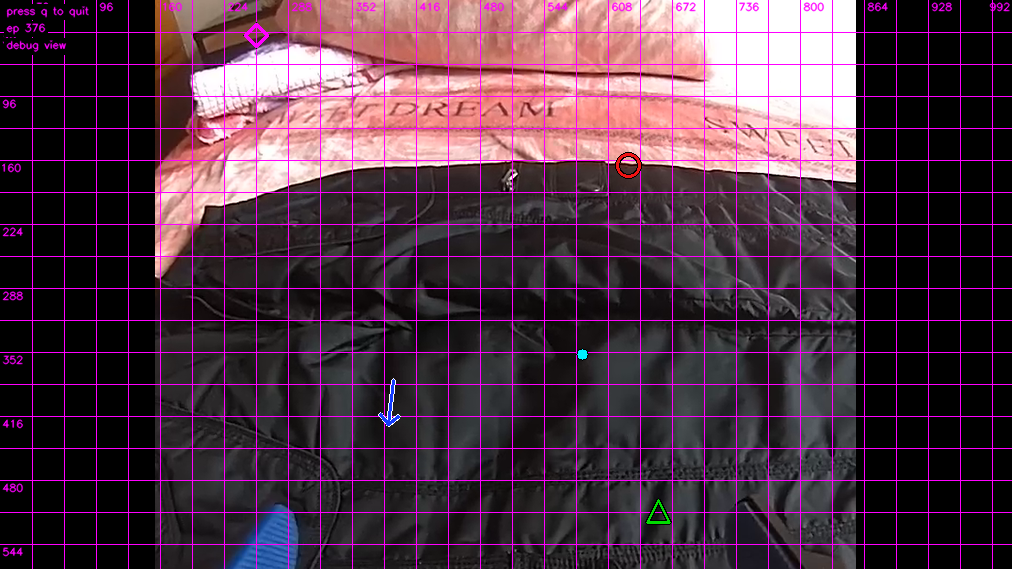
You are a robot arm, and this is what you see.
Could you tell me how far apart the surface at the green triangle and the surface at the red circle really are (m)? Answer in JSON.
{"result_m": 0.328}
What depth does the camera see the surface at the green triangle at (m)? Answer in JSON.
{"result_m": 0.249}
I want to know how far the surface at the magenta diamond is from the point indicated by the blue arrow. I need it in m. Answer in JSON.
{"result_m": 1.712}
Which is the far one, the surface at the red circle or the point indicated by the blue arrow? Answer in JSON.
{"result": "surface at the red circle"}
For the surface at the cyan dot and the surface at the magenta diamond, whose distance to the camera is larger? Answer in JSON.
{"result": "surface at the magenta diamond"}
